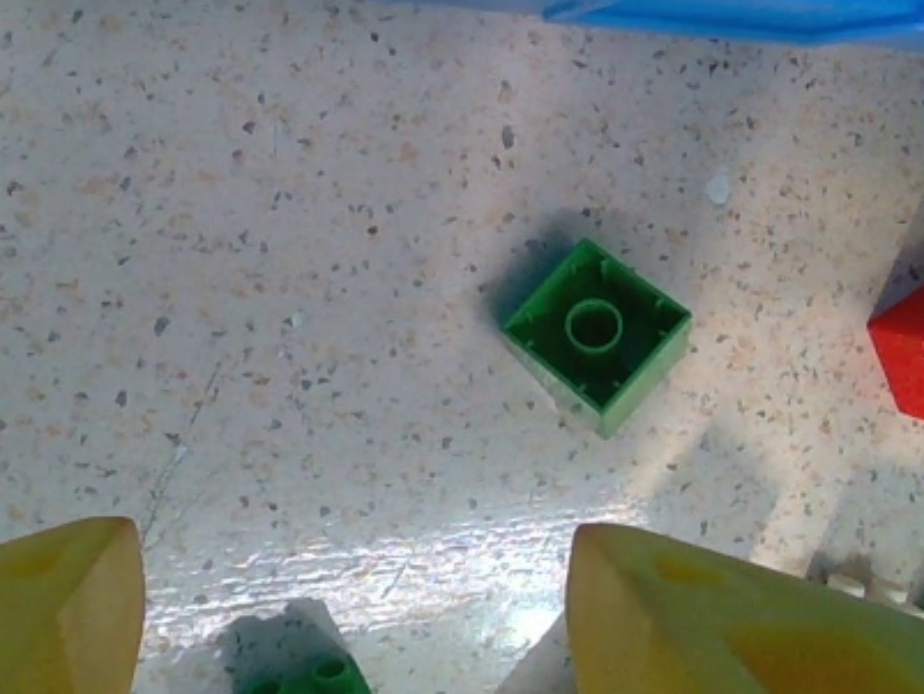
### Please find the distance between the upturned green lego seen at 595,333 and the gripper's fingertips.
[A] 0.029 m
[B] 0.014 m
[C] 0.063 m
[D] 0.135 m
D

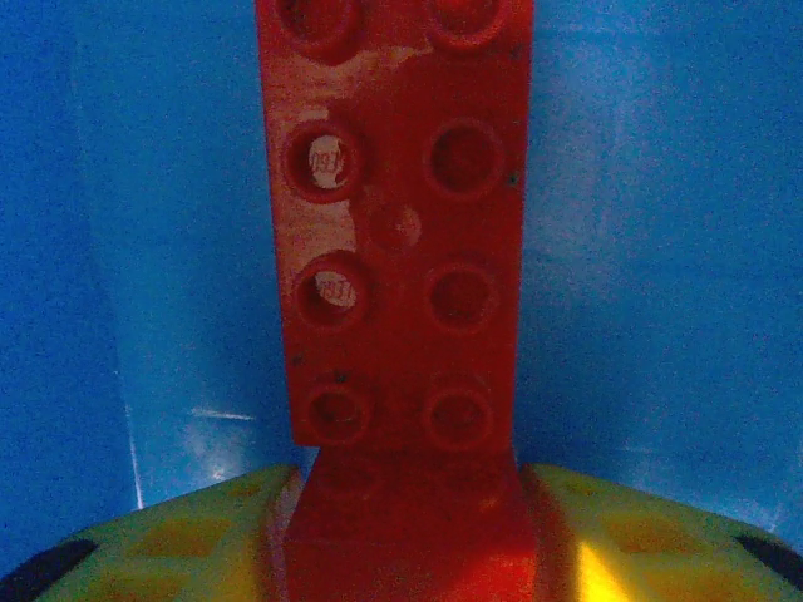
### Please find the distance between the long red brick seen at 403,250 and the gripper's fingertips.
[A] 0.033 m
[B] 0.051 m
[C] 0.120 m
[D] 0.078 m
B

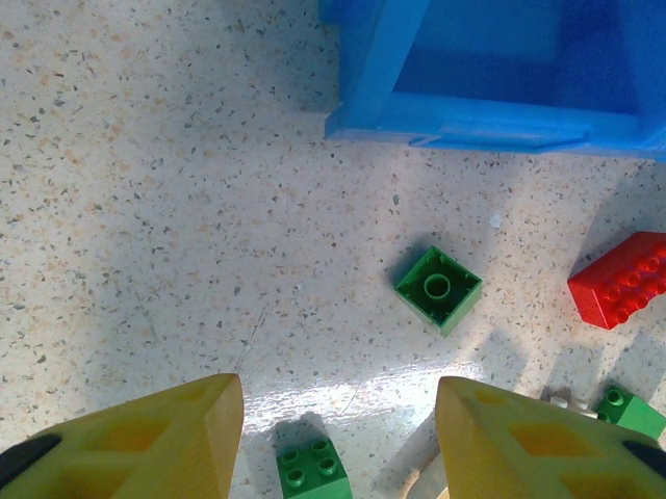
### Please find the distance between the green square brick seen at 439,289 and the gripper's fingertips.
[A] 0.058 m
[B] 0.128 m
B

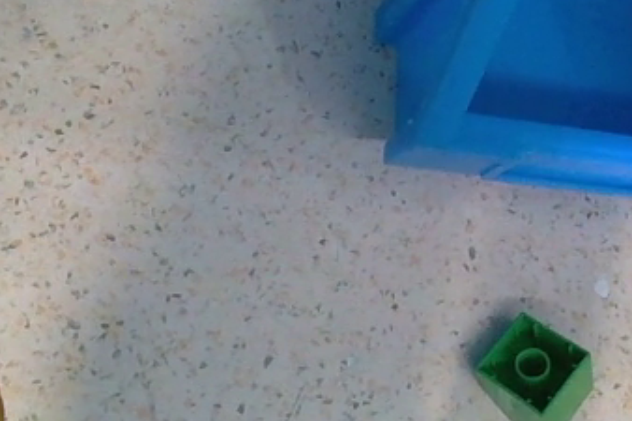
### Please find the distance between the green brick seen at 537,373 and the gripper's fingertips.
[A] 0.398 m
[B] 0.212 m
B

